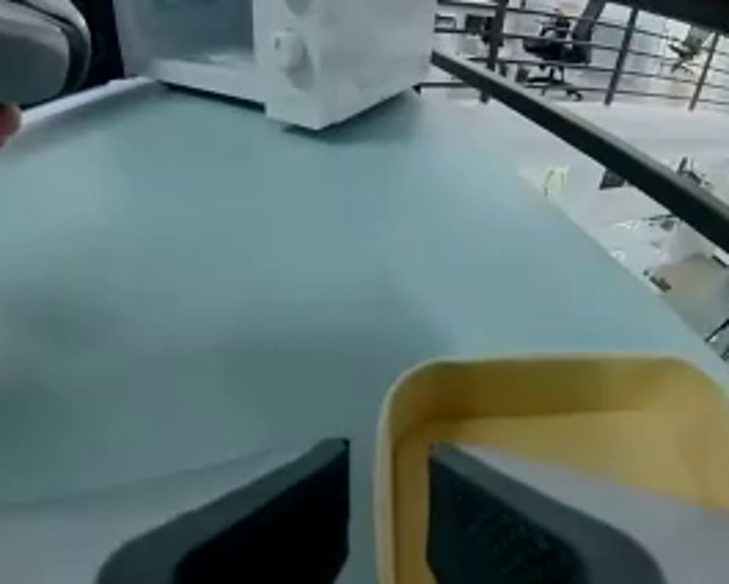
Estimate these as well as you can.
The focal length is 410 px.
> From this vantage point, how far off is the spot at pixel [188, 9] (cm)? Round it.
54 centimetres
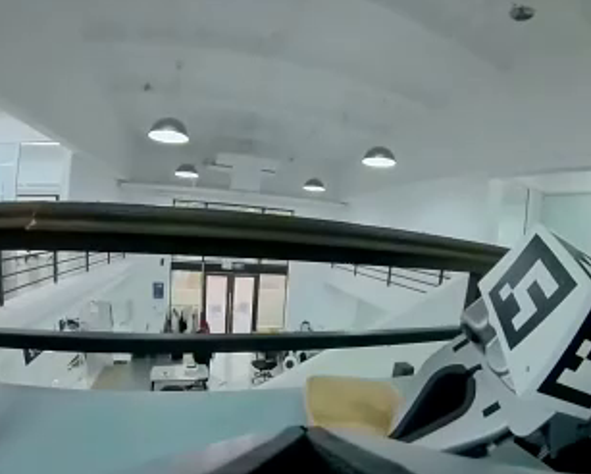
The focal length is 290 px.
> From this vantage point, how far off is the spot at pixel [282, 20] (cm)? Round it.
311 centimetres
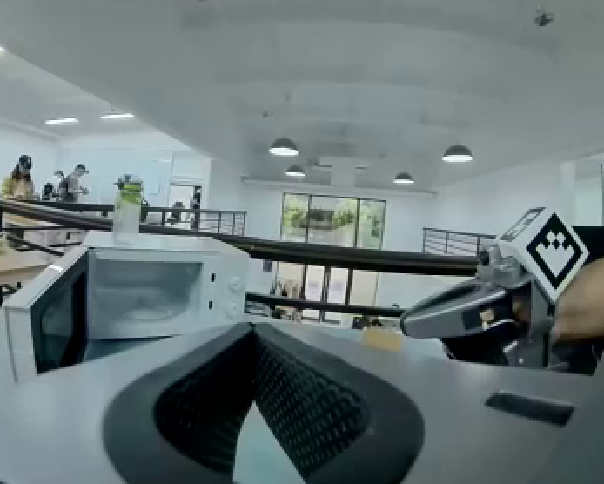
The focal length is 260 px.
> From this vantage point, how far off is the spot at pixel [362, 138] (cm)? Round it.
596 centimetres
